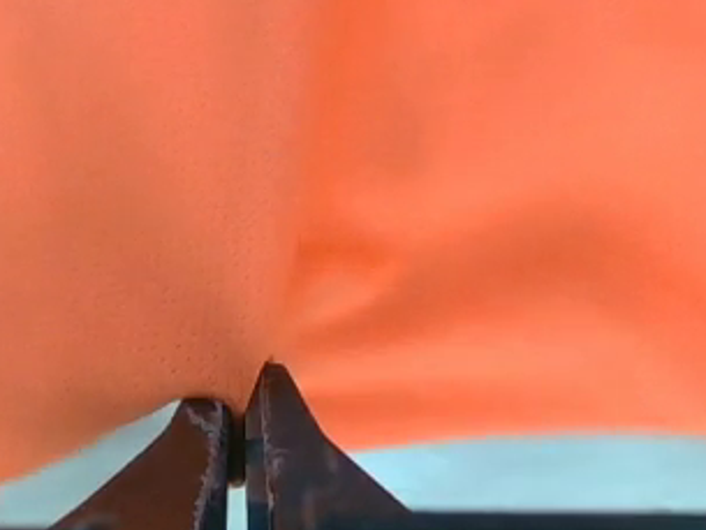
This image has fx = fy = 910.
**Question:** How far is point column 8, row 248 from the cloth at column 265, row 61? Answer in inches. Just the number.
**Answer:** 2.6

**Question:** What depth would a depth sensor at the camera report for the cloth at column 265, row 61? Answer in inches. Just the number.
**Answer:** 6.7

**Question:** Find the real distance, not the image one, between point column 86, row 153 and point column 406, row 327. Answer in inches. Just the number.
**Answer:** 2.9

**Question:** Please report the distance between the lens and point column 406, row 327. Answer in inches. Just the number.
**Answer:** 7.5

